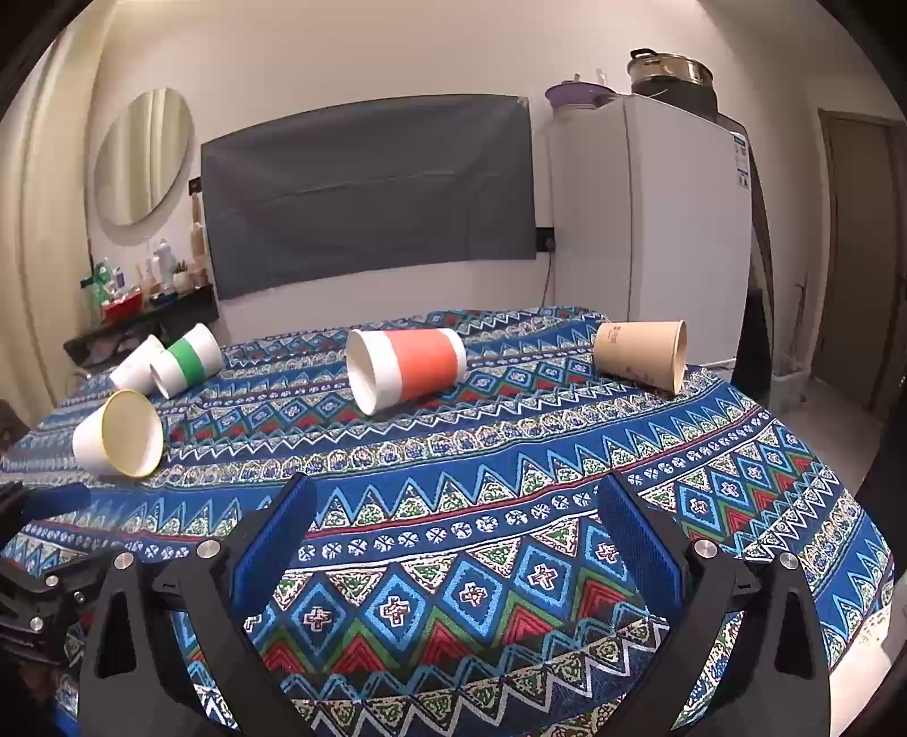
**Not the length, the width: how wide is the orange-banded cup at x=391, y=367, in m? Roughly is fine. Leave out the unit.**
0.06

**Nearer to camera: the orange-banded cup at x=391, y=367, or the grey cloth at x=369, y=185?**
orange-banded cup

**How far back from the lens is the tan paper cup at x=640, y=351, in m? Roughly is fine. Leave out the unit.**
0.29

